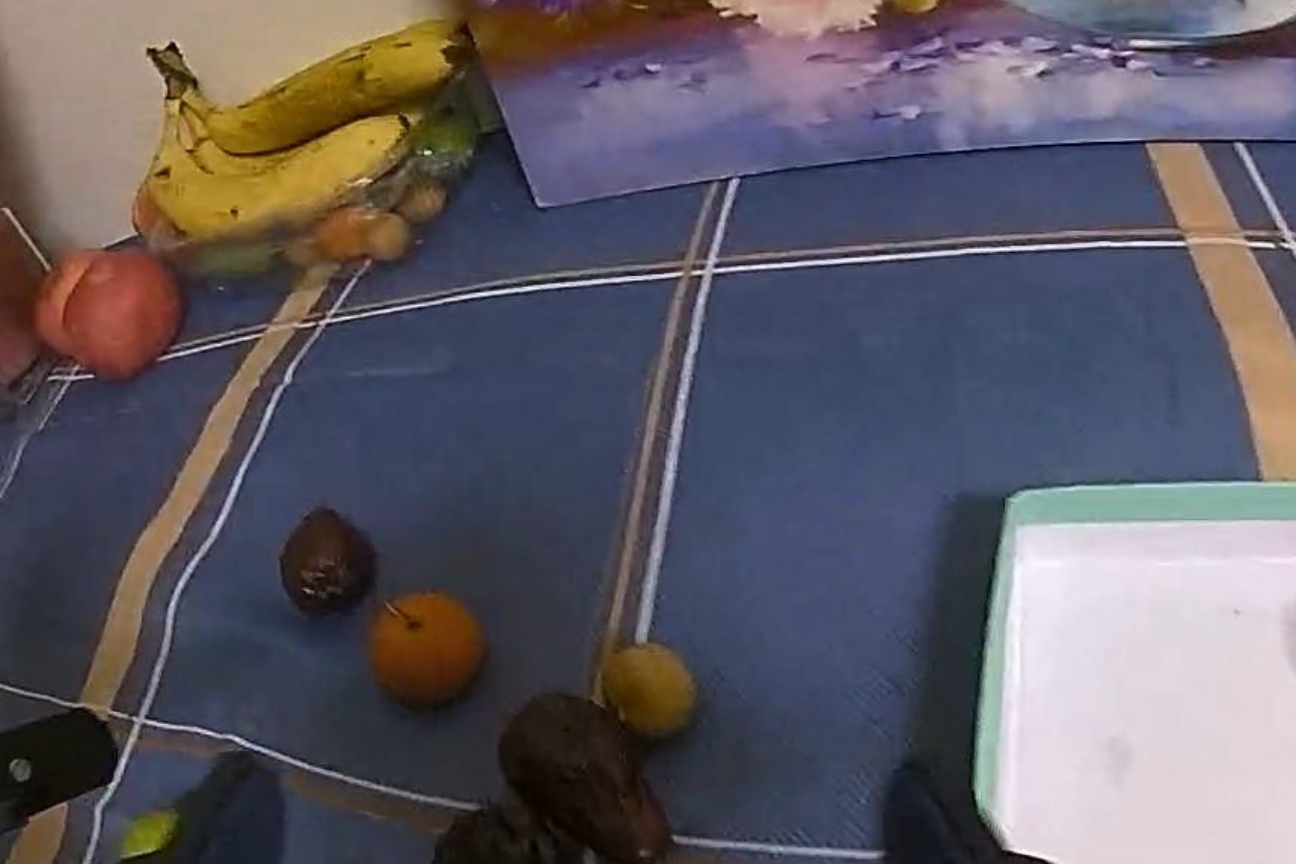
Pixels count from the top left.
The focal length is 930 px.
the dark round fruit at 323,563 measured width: 0.034 m
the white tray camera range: 0.185 m
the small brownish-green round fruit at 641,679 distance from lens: 0.247 m
